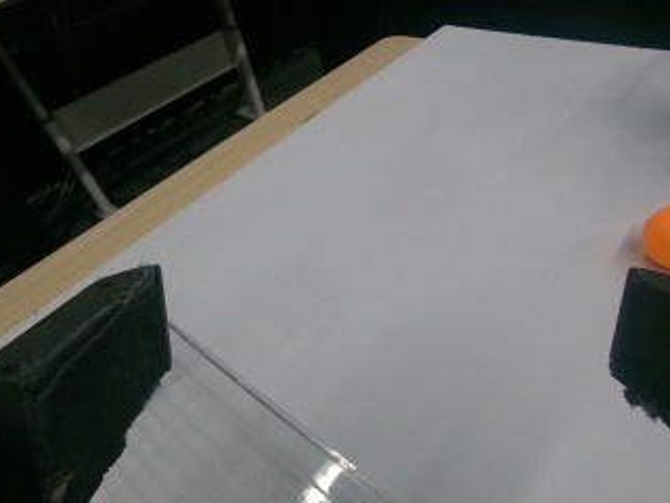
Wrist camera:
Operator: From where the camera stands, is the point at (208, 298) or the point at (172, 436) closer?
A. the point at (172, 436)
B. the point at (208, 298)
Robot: A
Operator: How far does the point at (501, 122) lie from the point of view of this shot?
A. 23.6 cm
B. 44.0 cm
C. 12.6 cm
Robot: B
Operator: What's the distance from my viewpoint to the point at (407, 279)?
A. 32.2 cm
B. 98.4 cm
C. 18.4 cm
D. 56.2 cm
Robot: A
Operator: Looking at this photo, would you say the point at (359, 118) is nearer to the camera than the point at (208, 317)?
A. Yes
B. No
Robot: B
